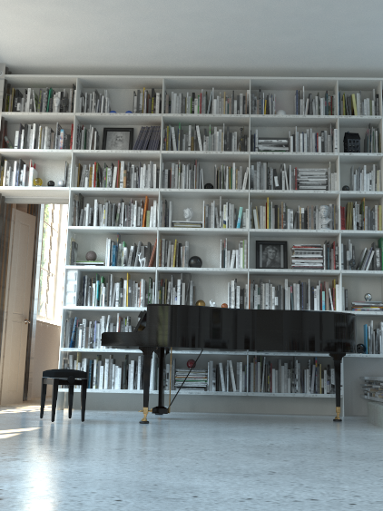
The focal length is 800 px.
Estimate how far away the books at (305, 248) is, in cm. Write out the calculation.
Endpoints: (291, 248), (323, 247)
Real size ≈ 30.2 cm
Size in the image = √((323 - 291)² + (248 - 247)²) = 32 px
Depth = focal length · real size / size in the image = 800 · 30.2 / 32 = 755.0 cm
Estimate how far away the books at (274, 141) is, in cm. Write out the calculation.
Endpoints: (257, 141), (288, 142)
Real size ≈ 29.6 cm
Size in the image = √((288 - 257)² + (142 - 141)²) = 31 px
Depth = focal length · real size / size in the image = 800 · 29.6 / 31 = 763.9 cm
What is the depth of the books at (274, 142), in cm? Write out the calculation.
Endpoints: (258, 142), (288, 142)
Real size ≈ 29.1 cm
Size in the image = 288 - 258 = 30 px
Depth = focal length · real size / size in the image = 800 · 29.1 / 30 = 776.0 cm
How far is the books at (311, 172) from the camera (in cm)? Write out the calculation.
Endpoints: (298, 171), (327, 171)
Real size ≈ 27.7 cm
Size in the image = 327 - 298 = 29 px
Depth = focal length · real size / size in the image = 800 · 27.7 / 29 = 764.1 cm
